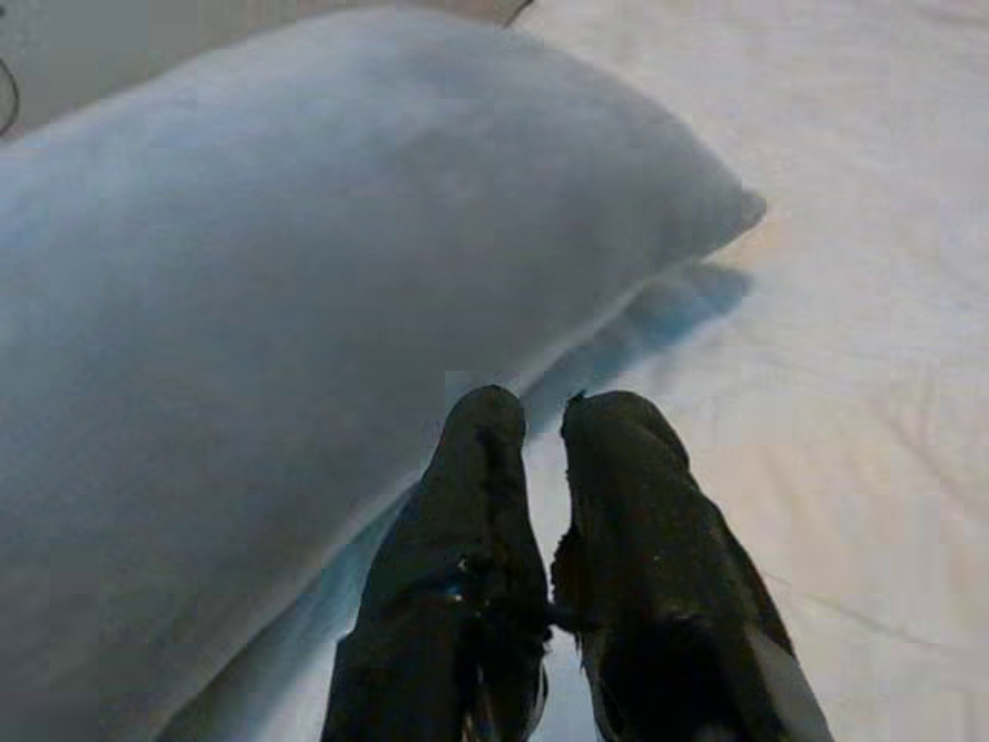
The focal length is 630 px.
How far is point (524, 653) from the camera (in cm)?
6.9
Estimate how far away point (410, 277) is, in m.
0.193
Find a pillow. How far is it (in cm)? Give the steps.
Pixel: (362, 204)
Edges: (78, 113), (399, 491)
Size in pixels = √((399 - 78)² + (491 - 113)²) = 496 px
True size ≈ 14.9 cm
Depth = focal length · true size / size in pixels = 630 · 14.9 / 496 = 18.9 cm
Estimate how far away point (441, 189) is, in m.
0.200
